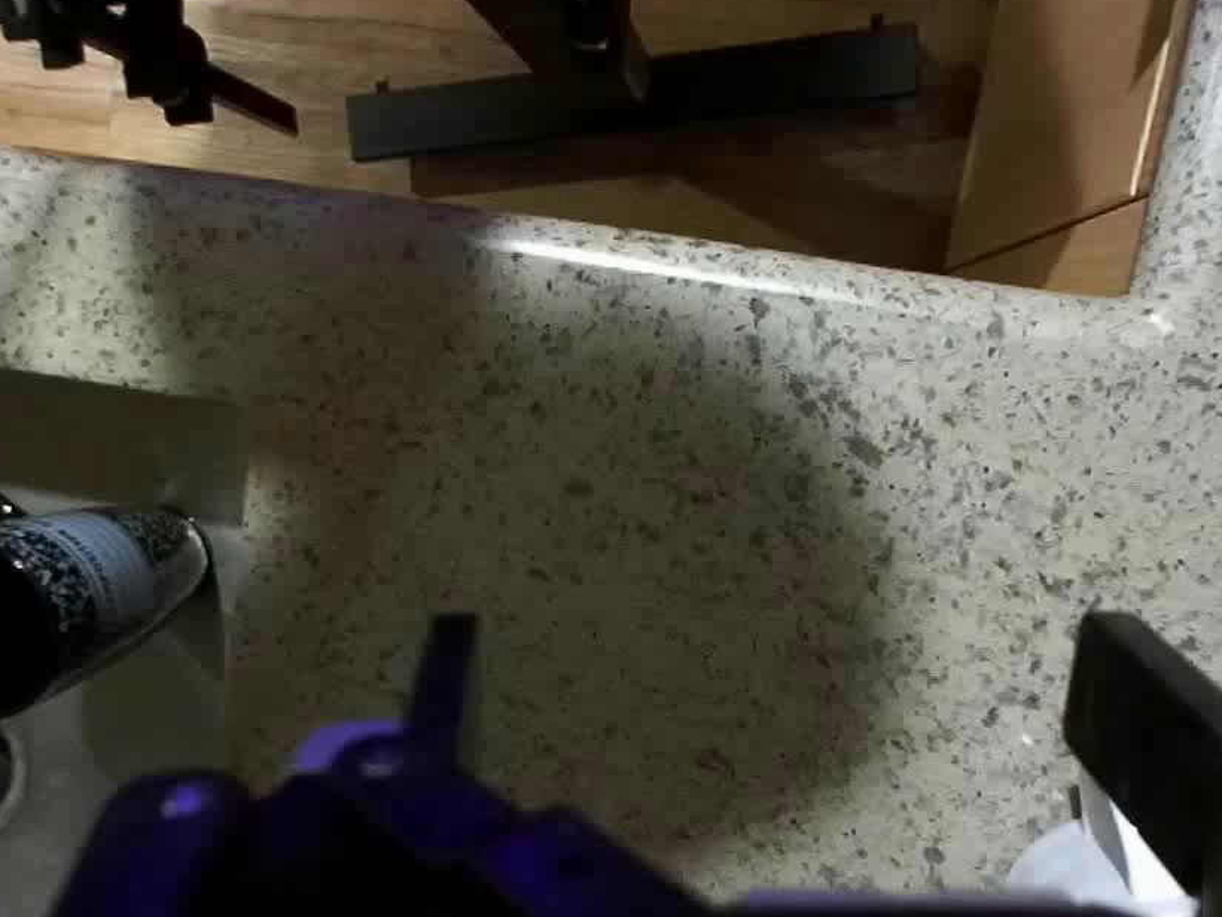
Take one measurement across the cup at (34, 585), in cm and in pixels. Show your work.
Physical size: about 9.2 cm
Edge pixels: (14, 713), (46, 516)
Apparent size = sqrt((46 - 14)^2 + (713 - 516)^2) = 200 px
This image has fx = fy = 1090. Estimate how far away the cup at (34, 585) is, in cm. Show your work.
Distance from the camera = focal length * physical size / apparent size = 1090 * 9.2 / 200 = 50.1 cm
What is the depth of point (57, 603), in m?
0.486
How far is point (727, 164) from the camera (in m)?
1.259
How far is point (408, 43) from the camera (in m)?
1.297
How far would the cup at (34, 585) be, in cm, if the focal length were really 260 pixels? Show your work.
Distance from the camera = focal length * physical size / apparent size = 260 * 9.2 / 200 = 12.0 cm
